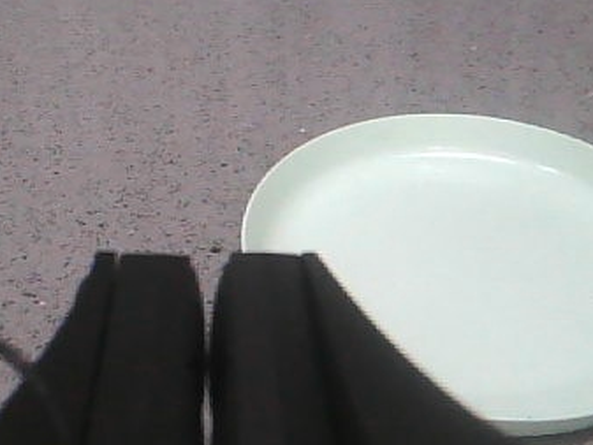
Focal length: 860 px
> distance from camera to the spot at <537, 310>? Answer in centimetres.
~36.1 centimetres.
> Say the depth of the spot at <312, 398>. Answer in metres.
~0.095 metres.
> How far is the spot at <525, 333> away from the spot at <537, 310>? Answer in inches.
~0.6 inches.
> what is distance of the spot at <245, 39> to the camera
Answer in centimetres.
~55.0 centimetres.
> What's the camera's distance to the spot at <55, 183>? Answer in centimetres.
~42.6 centimetres.
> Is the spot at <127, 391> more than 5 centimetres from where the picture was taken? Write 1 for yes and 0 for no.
1
